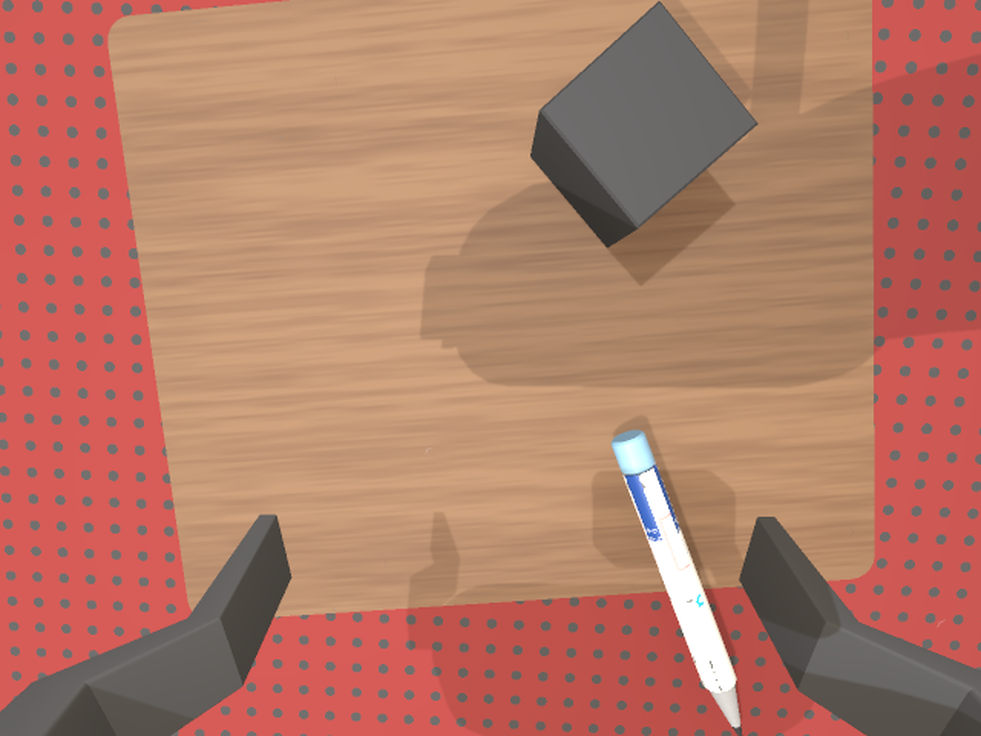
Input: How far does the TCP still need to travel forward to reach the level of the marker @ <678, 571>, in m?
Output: approximately 0.064 meters
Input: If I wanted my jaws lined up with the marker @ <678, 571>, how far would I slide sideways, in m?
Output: right by 0.071 meters
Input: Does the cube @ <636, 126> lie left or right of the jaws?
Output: right
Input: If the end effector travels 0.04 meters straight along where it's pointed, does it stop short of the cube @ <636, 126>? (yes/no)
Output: yes
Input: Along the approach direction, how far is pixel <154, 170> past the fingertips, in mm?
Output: approximately 135 millimeters
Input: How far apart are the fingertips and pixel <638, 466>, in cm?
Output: approximately 10.1 centimeters
